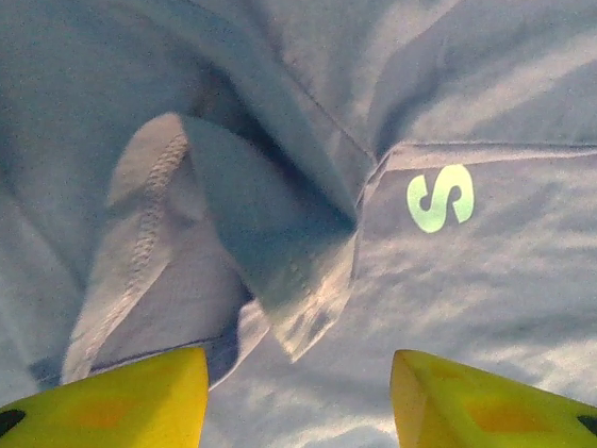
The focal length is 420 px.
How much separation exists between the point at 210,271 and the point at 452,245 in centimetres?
11.0

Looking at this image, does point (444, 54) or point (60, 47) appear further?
point (444, 54)

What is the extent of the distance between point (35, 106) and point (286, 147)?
9.0cm

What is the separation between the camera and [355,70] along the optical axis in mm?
169

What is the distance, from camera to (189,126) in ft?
0.464

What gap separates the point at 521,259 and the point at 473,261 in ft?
0.090

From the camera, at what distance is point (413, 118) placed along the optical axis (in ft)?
0.584

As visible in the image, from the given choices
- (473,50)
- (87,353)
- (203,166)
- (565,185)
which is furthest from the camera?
(565,185)

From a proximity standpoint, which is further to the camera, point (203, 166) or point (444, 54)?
point (444, 54)

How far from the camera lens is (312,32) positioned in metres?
0.163

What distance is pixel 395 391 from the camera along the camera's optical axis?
9.1 centimetres

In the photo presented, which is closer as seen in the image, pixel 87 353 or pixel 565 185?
pixel 87 353

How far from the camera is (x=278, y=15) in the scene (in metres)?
0.159

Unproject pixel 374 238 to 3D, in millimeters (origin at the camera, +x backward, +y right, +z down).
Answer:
(-182, 33, 6)

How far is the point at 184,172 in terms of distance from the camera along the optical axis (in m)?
0.159

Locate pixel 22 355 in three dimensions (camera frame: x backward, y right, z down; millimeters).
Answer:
(-154, -104, 50)

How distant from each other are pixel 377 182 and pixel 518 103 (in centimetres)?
7.7

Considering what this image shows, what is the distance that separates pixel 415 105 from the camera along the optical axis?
0.178 metres

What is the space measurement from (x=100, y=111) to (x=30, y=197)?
4.0 cm

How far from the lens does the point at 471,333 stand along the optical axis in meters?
0.202

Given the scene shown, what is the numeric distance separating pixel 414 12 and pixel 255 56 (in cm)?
7.0

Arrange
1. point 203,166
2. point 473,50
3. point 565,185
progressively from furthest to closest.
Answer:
point 565,185, point 473,50, point 203,166

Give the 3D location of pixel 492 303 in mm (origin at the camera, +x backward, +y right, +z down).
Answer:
(-202, 94, 39)
